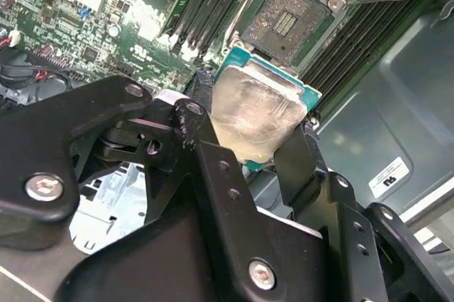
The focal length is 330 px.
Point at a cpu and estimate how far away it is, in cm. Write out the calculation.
Location: (254, 110)
Edges: (213, 87), (290, 133)
Span in the image = sqrt((290 - 213)**2 + (133 - 87)**2) = 90 px
Real span ~ 4.1 cm
Distance = focal length * real span / span in the image = 330 * 4.1 / 90 = 15.0 cm
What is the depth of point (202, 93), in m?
0.129
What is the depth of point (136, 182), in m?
0.273
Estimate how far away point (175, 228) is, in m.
0.071
